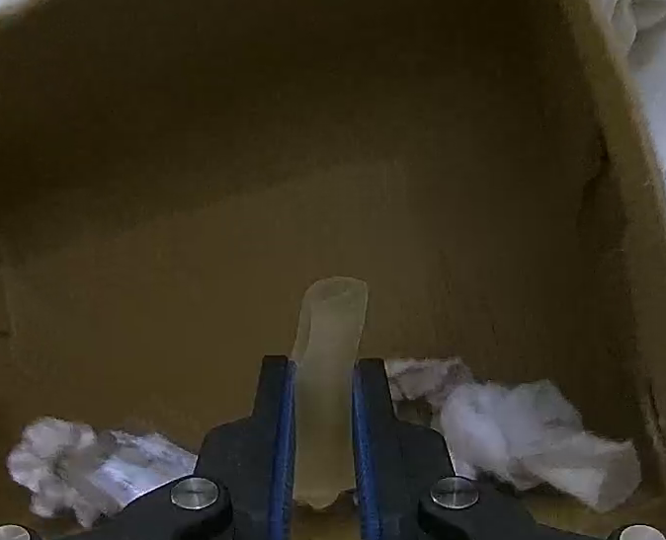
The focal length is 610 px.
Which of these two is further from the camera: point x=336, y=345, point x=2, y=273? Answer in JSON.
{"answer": "point x=2, y=273"}

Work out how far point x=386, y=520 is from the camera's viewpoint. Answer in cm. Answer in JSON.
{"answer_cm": 7.9}

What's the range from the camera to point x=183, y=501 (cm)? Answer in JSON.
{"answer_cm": 8.0}

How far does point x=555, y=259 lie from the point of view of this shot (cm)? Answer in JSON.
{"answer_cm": 20.0}

